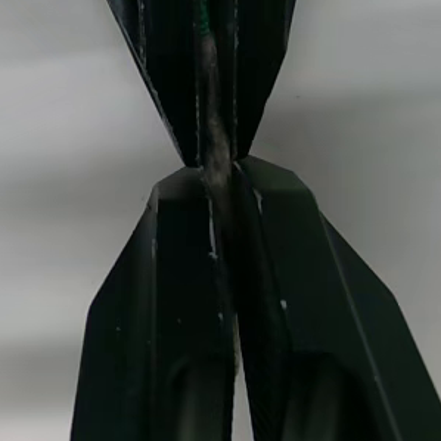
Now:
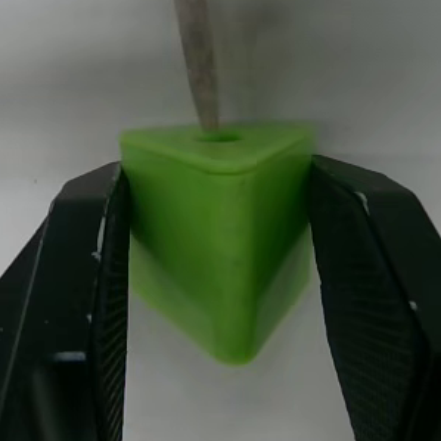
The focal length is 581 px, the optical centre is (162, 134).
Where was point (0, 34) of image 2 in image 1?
hidden
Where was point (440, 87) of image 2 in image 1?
out of view
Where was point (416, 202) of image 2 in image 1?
on the gripper
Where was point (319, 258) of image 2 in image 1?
on the gripper
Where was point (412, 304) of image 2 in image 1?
on the gripper
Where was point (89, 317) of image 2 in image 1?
on the gripper
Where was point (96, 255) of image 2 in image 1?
on the gripper
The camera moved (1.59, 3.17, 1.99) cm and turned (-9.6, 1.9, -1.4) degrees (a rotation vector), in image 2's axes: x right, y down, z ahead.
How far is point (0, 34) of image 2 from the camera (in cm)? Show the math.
Same point in image 1: hidden, so can't triangulate
Estimated depth ≈ 10.1 cm
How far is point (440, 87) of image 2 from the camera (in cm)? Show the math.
Same point in image 1: out of view, so can't triangulate
Estimated depth ≈ 10.2 cm
